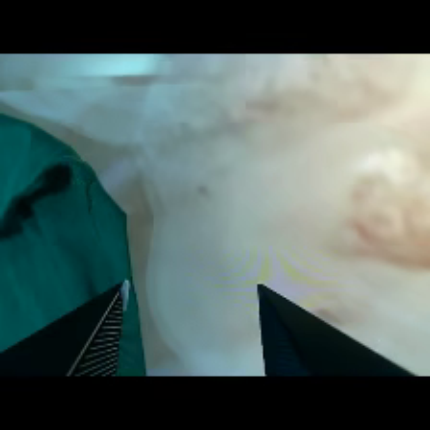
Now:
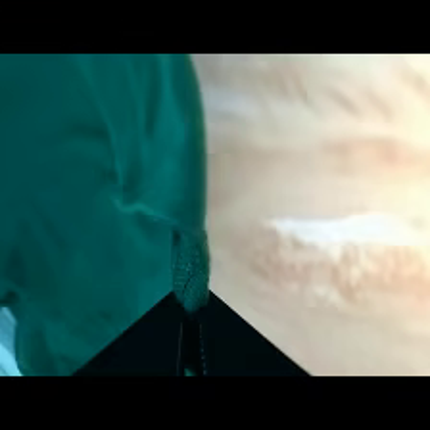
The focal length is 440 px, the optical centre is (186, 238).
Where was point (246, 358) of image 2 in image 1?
on the gripper
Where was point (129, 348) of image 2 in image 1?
on the gripper
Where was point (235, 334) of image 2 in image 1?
on the gripper
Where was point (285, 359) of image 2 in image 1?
on the gripper
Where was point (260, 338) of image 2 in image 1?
on the gripper
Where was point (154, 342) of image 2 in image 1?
on the gripper
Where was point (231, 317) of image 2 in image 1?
on the gripper
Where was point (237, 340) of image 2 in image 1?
on the gripper
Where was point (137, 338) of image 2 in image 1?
on the gripper
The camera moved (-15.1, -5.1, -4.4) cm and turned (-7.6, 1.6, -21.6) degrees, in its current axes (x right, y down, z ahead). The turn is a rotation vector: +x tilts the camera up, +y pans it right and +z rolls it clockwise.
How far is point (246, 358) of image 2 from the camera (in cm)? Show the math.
Match in image 1: it moves with the camera, so can't triangulate
Estimated depth ≈ 11.3 cm
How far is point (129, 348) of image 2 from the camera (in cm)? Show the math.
Match in image 1: it moves with the camera, so can't triangulate
Estimated depth ≈ 11.2 cm
